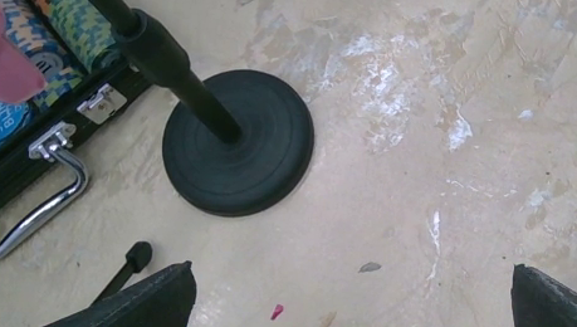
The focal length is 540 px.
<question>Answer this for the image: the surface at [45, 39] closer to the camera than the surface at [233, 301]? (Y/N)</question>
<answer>N</answer>
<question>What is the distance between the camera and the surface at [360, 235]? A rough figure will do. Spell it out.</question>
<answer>thirty-six centimetres</answer>
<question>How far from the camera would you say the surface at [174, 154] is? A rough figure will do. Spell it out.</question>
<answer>forty centimetres</answer>
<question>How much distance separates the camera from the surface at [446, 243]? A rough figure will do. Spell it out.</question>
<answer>thirty-four centimetres</answer>
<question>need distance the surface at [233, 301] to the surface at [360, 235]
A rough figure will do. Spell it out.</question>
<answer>nine centimetres</answer>
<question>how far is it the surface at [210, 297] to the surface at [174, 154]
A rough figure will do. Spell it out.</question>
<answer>ten centimetres</answer>
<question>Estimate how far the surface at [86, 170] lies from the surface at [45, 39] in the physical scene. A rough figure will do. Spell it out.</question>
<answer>ten centimetres</answer>
